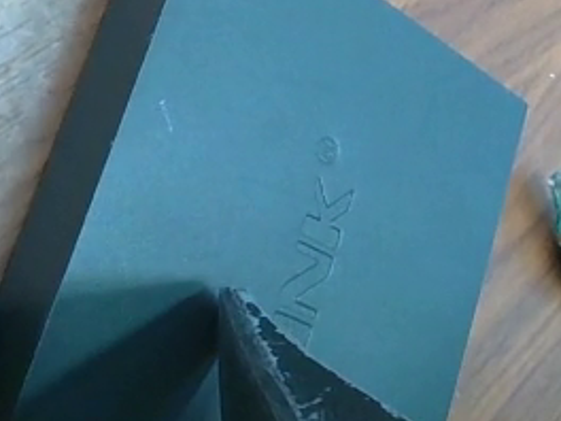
Q: the camera and pixel (477, 326) more than 20 inches apart?
A) No
B) Yes
A: A
Q: At what distance from the camera does pixel (334, 1) appear?
A) 11.0 inches
B) 6.5 inches
A: B
Q: Looking at this photo, is pixel (557, 373) farther from the camera than pixel (358, 283)?
A) No
B) Yes
A: B
Q: Between pixel (358, 283) and pixel (334, 1), how far is it?
A) 0.6 inches
B) 4.2 inches
C) 2.2 inches
D) 1.2 inches
A: C
Q: Camera-to-pixel (479, 234) range?
A) 7.6 inches
B) 4.7 inches
A: A
Q: For this image, determine the depth of pixel (347, 215).
A) 6.6 inches
B) 11.8 inches
A: A
Q: For this image, determine the depth of pixel (483, 375).
A) 9.4 inches
B) 2.3 inches
C) 1.1 inches
D) 4.6 inches
A: A
Q: Estimate the true distance between pixel (479, 234) and pixel (557, 373).
A) 12.6 inches
B) 3.4 inches
C) 1.8 inches
D) 6.6 inches
A: B
